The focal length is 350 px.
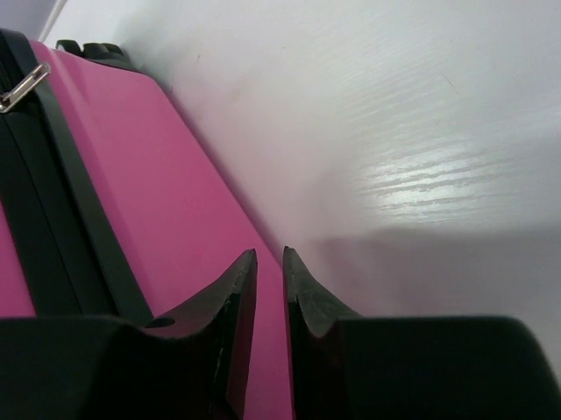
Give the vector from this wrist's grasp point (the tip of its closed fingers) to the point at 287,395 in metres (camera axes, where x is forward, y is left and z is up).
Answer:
(0.008, -0.007, -0.064)

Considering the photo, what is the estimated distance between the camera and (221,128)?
0.891 ft

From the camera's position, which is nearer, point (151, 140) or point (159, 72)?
point (151, 140)

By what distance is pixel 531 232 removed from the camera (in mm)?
141

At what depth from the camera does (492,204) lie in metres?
0.150

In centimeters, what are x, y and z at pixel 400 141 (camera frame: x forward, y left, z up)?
(17.6, -5.9, 3.7)

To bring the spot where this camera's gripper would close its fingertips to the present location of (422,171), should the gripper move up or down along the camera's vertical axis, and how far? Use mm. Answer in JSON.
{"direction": "up", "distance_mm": 40}

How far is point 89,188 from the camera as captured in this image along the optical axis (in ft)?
0.591

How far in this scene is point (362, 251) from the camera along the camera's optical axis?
0.634ft

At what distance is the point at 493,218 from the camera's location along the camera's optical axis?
0.149m

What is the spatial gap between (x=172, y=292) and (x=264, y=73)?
0.517 feet

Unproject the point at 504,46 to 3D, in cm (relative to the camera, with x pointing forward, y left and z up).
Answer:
(14.4, -9.3, 7.1)

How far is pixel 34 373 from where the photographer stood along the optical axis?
3.1 cm

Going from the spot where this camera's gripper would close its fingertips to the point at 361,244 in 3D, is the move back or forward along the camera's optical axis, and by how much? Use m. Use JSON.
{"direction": "forward", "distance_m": 0.044}

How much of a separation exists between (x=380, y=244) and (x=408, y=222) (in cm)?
1.9

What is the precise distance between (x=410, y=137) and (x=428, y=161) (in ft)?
0.050

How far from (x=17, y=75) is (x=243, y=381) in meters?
0.225

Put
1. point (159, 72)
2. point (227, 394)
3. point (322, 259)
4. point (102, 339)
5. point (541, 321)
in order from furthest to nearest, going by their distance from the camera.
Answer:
point (159, 72) → point (322, 259) → point (541, 321) → point (227, 394) → point (102, 339)

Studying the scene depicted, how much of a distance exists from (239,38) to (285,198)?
126mm

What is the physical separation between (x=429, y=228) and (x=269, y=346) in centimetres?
9.7

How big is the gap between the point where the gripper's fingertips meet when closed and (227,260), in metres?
0.058

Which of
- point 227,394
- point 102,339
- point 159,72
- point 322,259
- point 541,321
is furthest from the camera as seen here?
point 159,72

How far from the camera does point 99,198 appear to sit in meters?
0.181

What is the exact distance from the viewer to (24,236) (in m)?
0.152

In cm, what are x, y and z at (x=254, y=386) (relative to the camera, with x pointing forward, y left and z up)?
(15.1, 1.3, -7.6)

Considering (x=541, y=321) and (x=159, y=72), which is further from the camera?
(x=159, y=72)

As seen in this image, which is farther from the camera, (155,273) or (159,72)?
(159,72)
